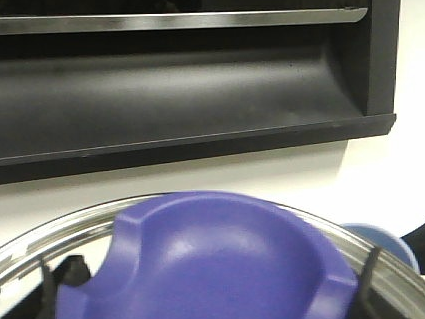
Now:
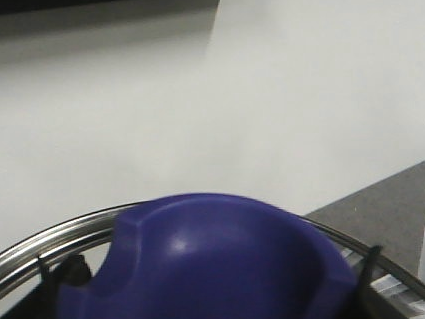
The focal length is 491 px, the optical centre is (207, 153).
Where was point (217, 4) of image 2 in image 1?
[346, 147]
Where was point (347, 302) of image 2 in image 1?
on the gripper
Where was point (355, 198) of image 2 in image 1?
out of view
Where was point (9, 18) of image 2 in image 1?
[195, 156]
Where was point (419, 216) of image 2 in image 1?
out of view
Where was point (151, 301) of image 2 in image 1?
moved
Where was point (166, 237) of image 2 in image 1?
moved
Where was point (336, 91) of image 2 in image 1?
out of view
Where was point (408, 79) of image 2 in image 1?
out of view
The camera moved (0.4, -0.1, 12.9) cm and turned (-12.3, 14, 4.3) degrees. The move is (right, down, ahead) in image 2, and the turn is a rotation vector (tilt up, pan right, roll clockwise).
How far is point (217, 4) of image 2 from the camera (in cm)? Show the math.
In image 1: (346, 147)
Lens distortion: small
Without the rotation = (346, 147) rotated by (12.3, -14, -4.3) degrees = (219, 36)
Shift in y = 36 - 4 = 32 px
Pixels from centre = 36 - 153 = -117 px
Depth = (focal length * move down - pixels from centre * move ahead) / shift = (491 * (-0.1) - (-117) * 12.9) / 32 = (-49.1 - (-1509.3)) / 32 = 1460.2 / 32 = 45.6 cm
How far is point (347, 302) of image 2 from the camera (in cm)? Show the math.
In image 1: it moves with the camera, so can't triangulate
Depth by eye ~ 9.8 cm
